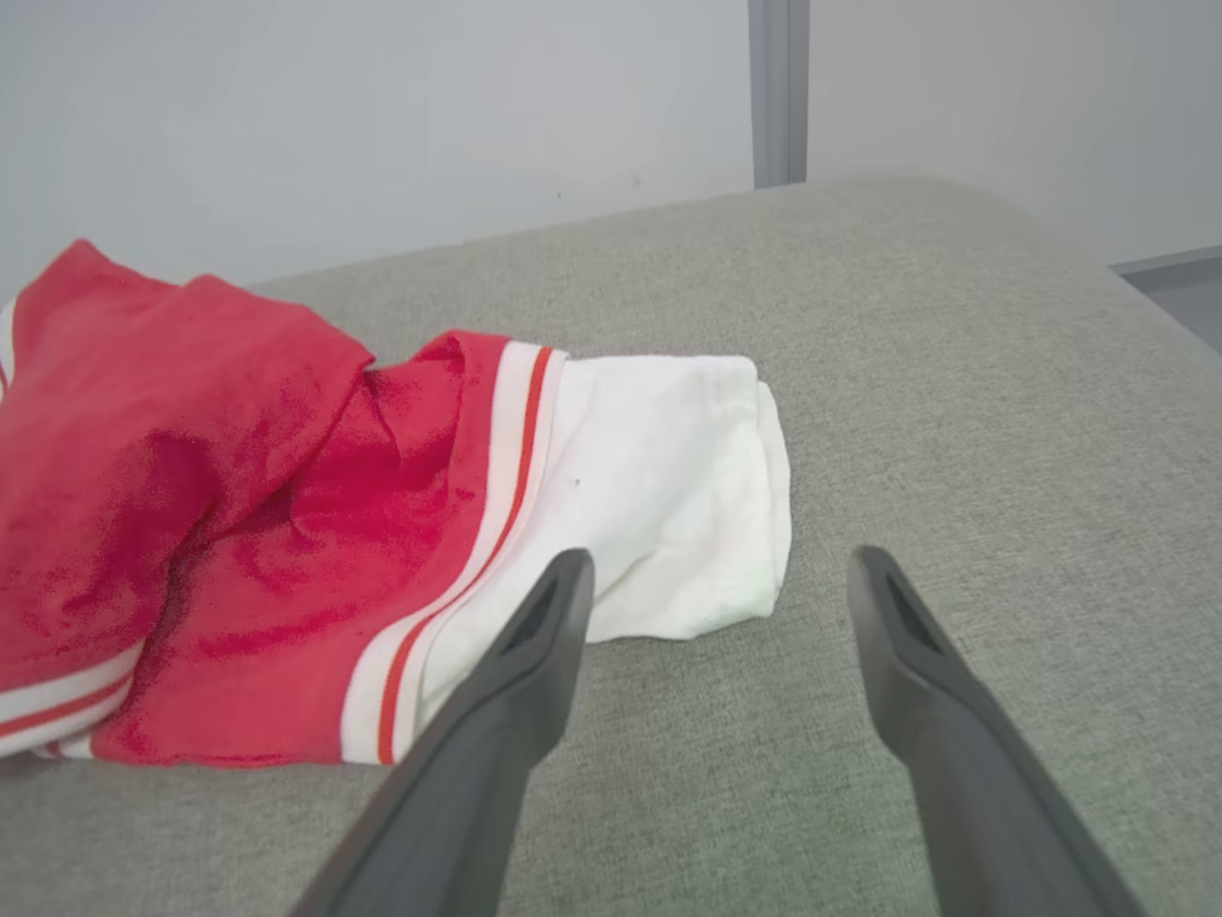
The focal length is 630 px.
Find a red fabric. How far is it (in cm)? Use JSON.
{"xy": [206, 494], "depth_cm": 16.2}
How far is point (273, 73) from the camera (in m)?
0.40
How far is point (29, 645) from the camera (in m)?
0.14
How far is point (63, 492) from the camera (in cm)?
14.0
